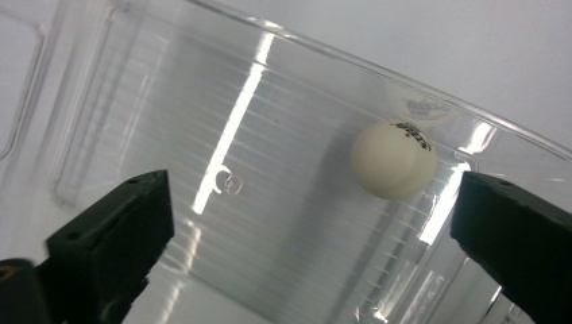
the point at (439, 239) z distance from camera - 177 mm
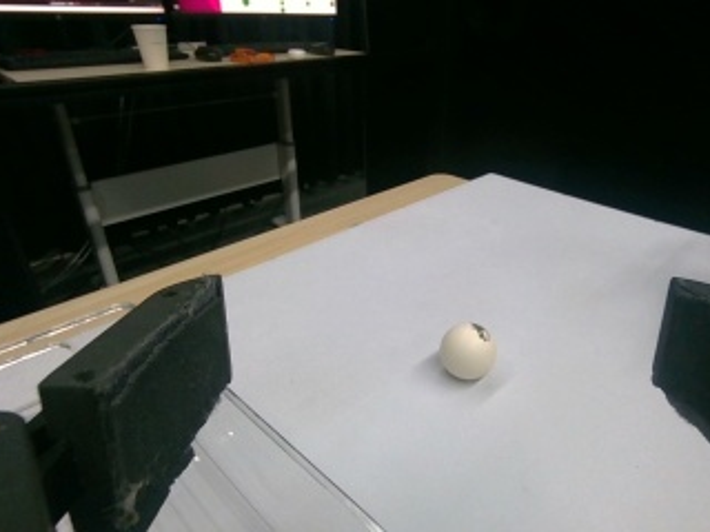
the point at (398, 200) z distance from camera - 716 mm
